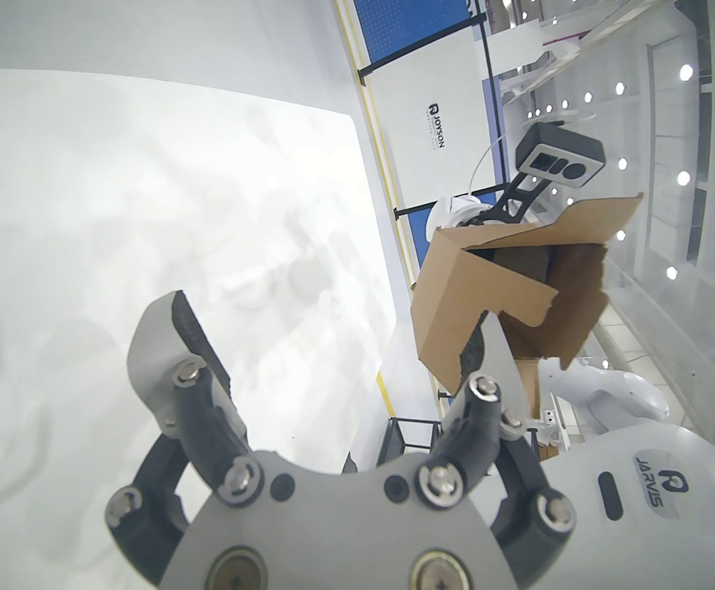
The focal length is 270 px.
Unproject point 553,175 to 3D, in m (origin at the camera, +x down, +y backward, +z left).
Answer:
(-0.113, -0.232, -0.193)

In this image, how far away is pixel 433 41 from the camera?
226.0cm

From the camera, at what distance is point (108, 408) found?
17.3cm

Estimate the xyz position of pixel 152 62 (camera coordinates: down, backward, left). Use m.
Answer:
(-0.791, -0.818, 0.633)

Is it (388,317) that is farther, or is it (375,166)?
(375,166)

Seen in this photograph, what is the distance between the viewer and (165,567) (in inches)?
2.06

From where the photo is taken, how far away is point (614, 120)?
3.683 m

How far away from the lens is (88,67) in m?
0.650

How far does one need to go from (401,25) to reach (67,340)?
11.120 feet

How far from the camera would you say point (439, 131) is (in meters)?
2.593

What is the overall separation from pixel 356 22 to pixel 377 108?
77.4cm

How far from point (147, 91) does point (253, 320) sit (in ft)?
0.776

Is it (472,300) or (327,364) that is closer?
(472,300)

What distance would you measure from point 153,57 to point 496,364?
130.7 centimetres

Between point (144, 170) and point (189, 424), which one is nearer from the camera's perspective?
point (189, 424)

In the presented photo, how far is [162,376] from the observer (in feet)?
0.246

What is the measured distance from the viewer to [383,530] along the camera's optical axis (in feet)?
0.164

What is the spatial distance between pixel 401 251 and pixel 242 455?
10.836 ft

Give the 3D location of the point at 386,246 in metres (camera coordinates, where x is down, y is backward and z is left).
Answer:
(-0.547, -2.764, -0.459)

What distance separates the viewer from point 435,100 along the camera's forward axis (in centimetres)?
247.5

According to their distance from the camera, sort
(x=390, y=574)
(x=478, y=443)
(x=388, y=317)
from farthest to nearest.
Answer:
1. (x=388, y=317)
2. (x=478, y=443)
3. (x=390, y=574)

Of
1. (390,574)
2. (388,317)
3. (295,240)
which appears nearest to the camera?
(390,574)

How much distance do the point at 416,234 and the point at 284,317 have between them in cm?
309.9
